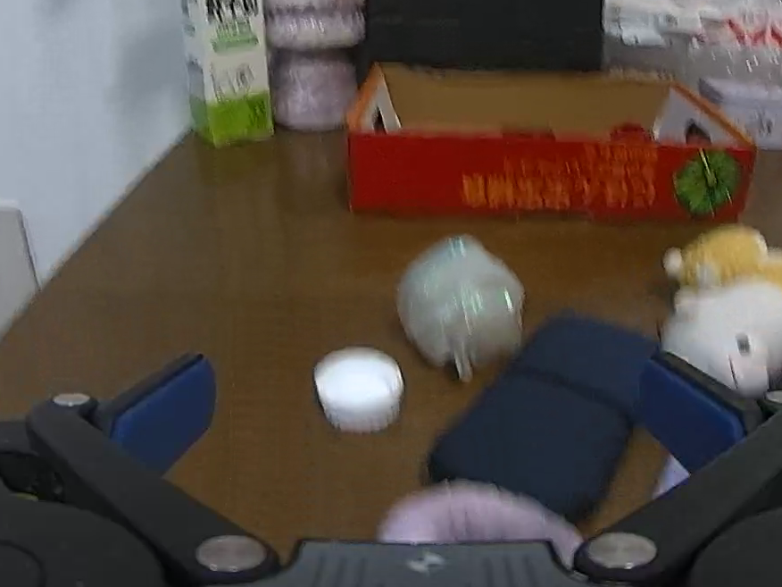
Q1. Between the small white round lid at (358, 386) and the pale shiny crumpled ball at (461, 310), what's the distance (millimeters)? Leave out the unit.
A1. 62

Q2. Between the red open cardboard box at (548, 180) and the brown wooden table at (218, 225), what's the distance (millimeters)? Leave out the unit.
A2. 265

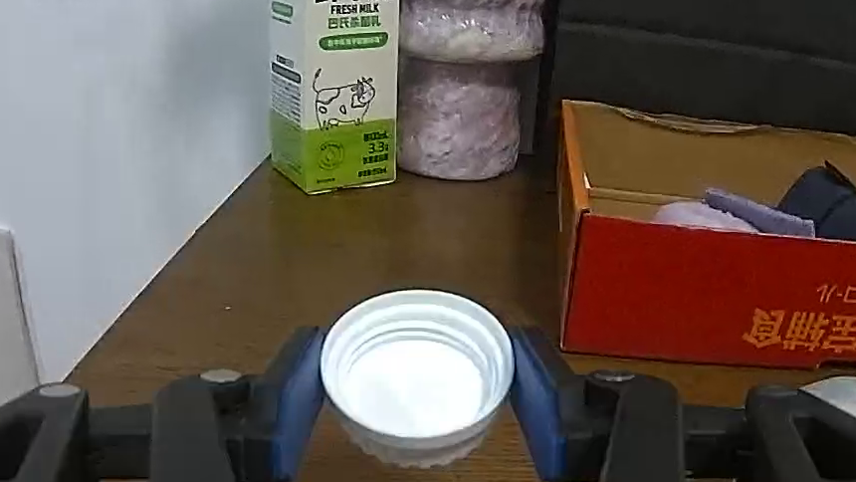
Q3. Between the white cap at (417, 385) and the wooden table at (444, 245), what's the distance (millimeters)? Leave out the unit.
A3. 327

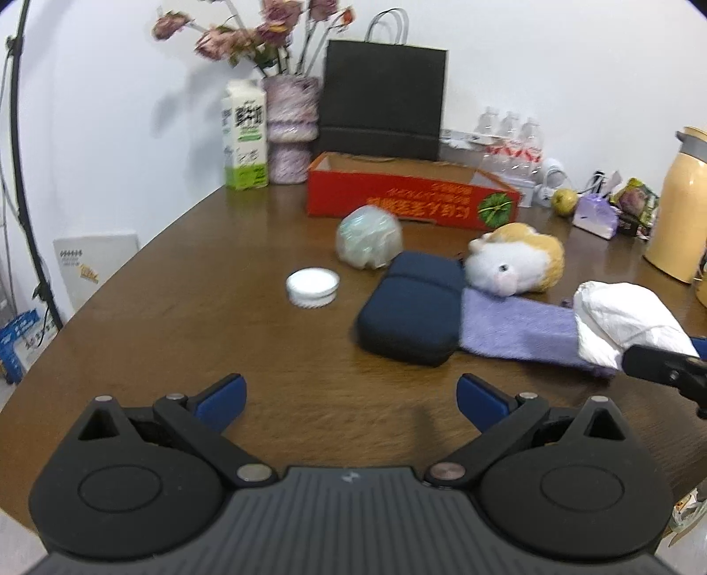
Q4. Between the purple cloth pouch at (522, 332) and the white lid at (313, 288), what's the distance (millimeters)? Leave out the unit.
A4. 178

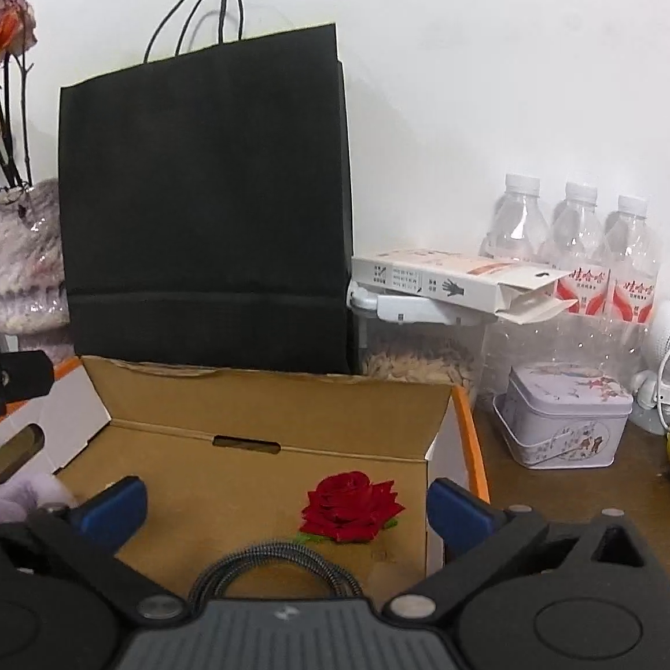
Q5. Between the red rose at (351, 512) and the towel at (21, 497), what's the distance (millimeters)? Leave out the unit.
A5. 203

